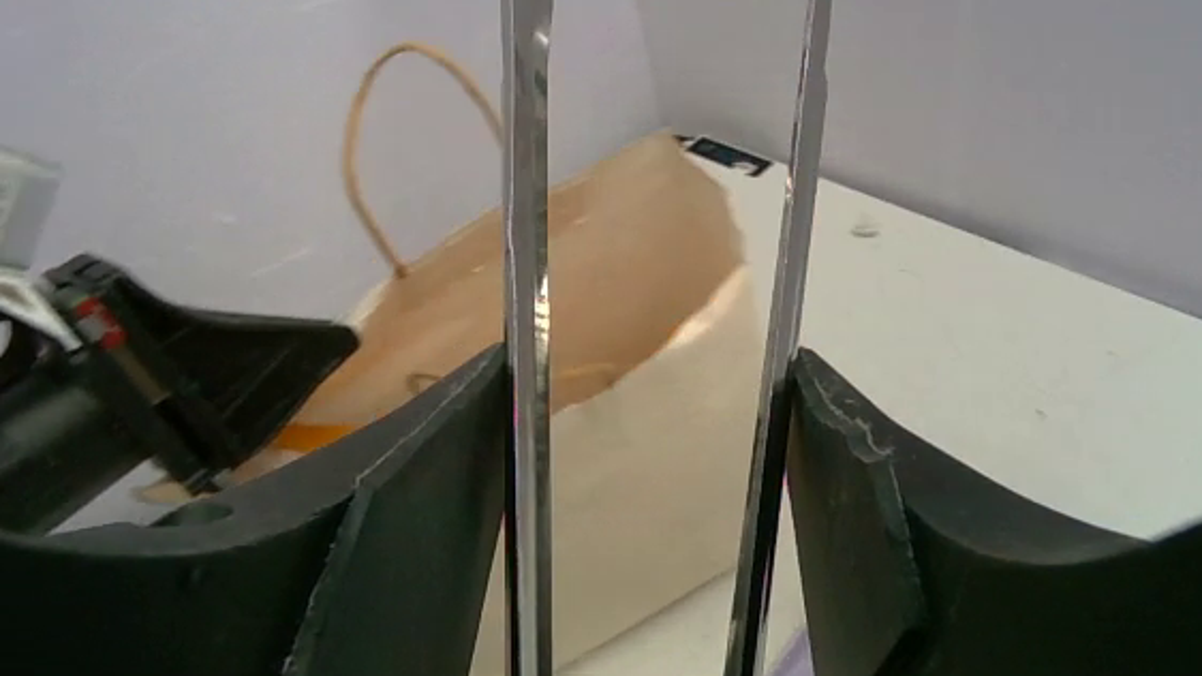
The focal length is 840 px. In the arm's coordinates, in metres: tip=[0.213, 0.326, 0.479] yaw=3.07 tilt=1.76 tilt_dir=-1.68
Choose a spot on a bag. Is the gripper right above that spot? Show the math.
Bag: pixel (653, 300)
Spot straight below the gripper: below the picture
Offset right in the picture ≈ -0.054 m
Offset up in the picture ≈ 0.291 m
Picture right, in the arm's axes = (cos(yaw), sin(yaw)) = (cos(3.07), sin(3.07)) = (-0.997, 0.072)
Picture up, in the arm's axes = (-sin(yaw), cos(yaw)) = (-0.072, -0.997)
Move = offset right × picture right + offset up × picture up = -0.054 × (-0.997, 0.072) + 0.291 × (-0.072, -0.997) = (0.033, -0.294) m
Goal = tip + move = (0.213, 0.326) + (0.033, -0.294) = (0.246, 0.032) m
Distance to move = √(0.033² + (-0.294)²) = 0.296 m
Lined up (within 0.02 m)? 0.296 ≥ 0.02, so no
